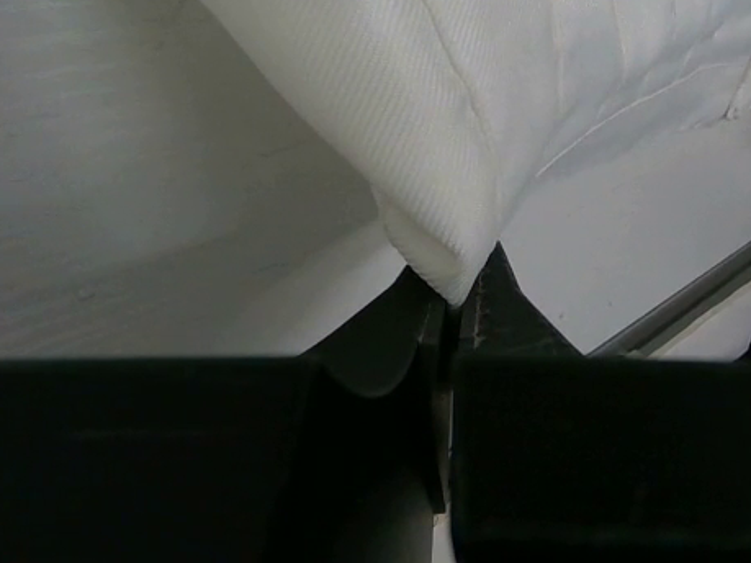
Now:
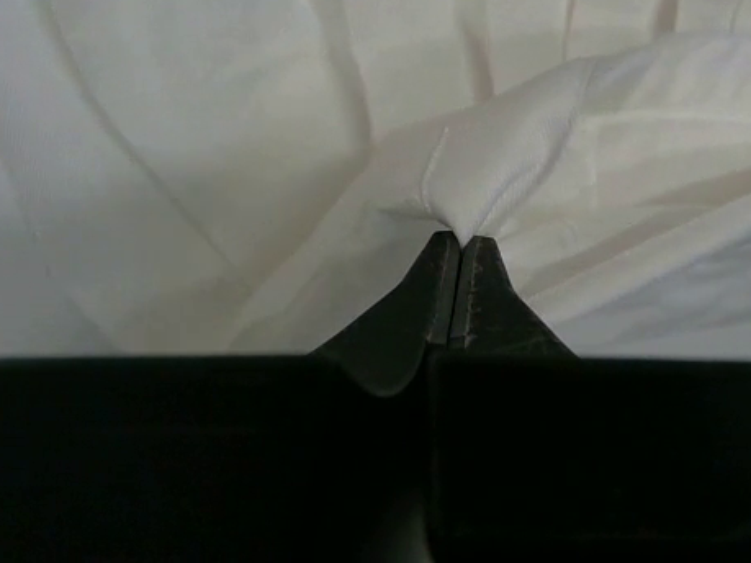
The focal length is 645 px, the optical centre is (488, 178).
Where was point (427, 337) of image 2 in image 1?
on the gripper
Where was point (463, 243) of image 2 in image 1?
moved
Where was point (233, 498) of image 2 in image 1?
on the gripper
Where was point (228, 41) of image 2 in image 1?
out of view
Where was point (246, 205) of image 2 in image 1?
out of view
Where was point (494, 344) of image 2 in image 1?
on the gripper
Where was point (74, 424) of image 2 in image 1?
on the gripper
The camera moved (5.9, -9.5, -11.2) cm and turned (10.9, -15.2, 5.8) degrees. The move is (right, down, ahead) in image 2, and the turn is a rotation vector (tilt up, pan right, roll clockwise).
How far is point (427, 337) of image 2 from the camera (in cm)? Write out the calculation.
Match in image 1: it moves with the camera, so can't triangulate
Depth ≈ 8.7 cm
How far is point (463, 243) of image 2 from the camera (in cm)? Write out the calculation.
Match in image 1: it moved, so can't triangulate
Depth ≈ 13.6 cm
